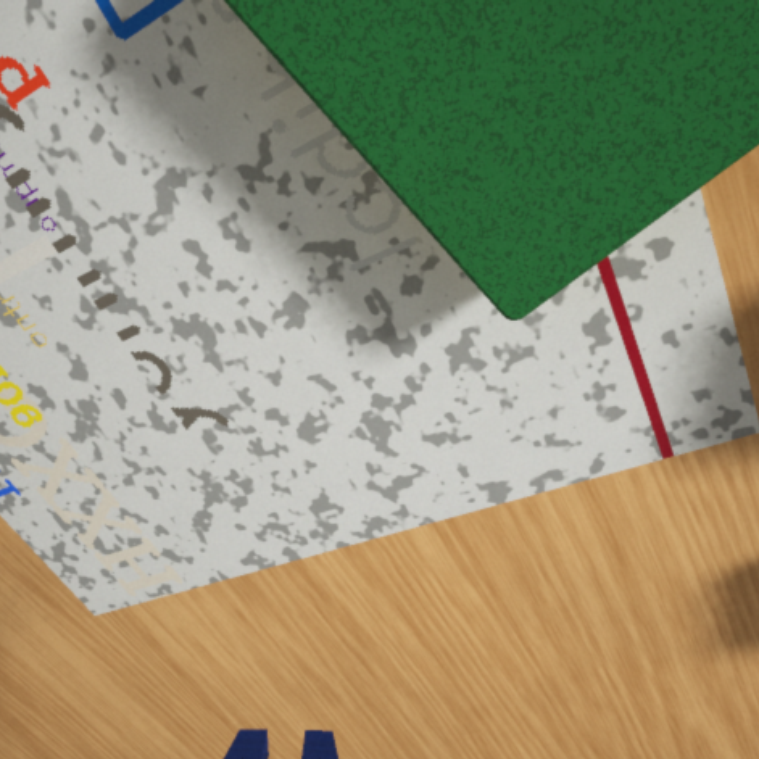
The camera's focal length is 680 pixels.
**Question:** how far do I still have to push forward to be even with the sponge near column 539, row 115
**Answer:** 7.4 cm

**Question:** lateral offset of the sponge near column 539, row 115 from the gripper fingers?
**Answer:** 4.1 cm to the right

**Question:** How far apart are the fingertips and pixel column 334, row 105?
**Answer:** 11.0 cm

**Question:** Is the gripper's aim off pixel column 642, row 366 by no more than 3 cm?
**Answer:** no

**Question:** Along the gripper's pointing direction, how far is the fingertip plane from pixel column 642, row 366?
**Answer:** 10.8 cm

